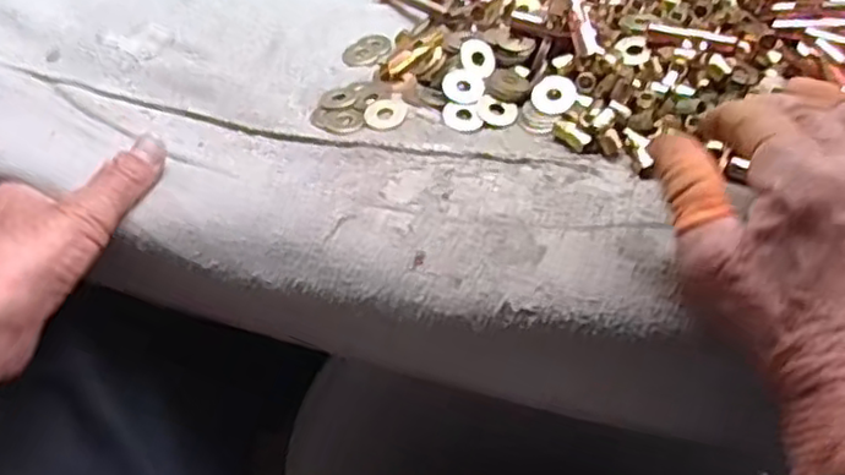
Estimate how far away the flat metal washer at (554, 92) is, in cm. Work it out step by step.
Opposite edges: (530, 95), (578, 95)
Physical span ≈ 2.5 cm
Span in pixels = 578 - 530 = 48 px
Focal length ≈ 810 px
Depth = focal length × physical span / span in pixels = 810 × 2.5 / 48 = 42.2 cm
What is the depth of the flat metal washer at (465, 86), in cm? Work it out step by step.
Opposite edges: (441, 86), (485, 86)
Physical span ≈ 2.3 cm
Span in pixels = 485 - 441 = 44 px
Depth = focal length × physical span / span in pixels = 810 × 2.3 / 44 = 42.3 cm
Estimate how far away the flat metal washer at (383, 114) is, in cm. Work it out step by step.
Opposite edges: (363, 114), (407, 114)
Physical span ≈ 2.3 cm
Span in pixels = 407 - 363 = 44 px
Depth = focal length × physical span / span in pixels = 810 × 2.3 / 44 = 42.3 cm
